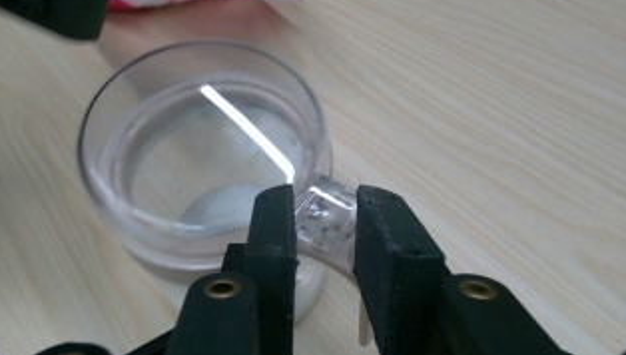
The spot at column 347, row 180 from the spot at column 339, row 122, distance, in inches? 1.7 in
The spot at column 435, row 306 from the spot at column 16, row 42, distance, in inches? 14.8 in
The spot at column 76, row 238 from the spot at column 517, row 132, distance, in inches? 10.3 in
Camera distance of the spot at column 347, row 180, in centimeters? 24.9 cm
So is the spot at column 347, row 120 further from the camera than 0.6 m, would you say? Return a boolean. False
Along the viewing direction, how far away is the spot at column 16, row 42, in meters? 0.323 m
